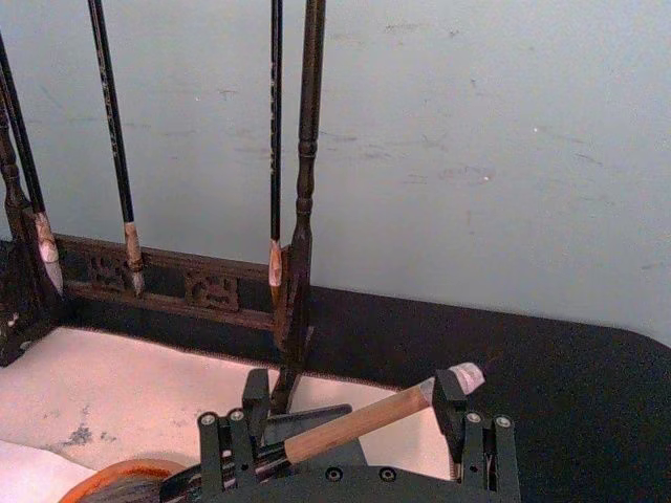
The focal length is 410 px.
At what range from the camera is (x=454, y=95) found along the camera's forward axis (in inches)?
15.48

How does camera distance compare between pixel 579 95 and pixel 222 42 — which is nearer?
pixel 579 95

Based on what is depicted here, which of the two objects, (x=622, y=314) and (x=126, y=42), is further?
(x=622, y=314)

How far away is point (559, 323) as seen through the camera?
1.485 ft

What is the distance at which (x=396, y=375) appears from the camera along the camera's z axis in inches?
14.82

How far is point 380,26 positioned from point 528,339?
0.344 meters

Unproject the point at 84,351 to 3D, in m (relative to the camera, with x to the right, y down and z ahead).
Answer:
(-0.230, 0.092, 0.379)

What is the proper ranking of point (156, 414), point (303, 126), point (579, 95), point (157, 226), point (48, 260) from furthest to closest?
1. point (157, 226)
2. point (579, 95)
3. point (48, 260)
4. point (156, 414)
5. point (303, 126)

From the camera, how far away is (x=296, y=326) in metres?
0.330

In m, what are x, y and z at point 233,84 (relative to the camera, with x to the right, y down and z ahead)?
(-0.104, -0.174, 0.427)

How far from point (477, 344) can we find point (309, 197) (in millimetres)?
246

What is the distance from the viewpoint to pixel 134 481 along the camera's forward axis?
0.241 meters

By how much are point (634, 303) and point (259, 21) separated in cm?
49.5

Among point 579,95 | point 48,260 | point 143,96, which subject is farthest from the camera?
point 143,96

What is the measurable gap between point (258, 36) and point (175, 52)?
0.303ft

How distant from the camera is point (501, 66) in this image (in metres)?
0.375

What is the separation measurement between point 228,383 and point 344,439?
0.170 metres

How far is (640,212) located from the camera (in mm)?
410

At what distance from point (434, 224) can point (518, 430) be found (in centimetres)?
21.7

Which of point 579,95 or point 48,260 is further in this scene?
point 579,95

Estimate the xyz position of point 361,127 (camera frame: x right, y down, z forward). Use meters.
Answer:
(0.029, -0.128, 0.423)

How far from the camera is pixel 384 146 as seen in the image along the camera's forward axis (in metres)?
0.427

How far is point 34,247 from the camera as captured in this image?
356mm
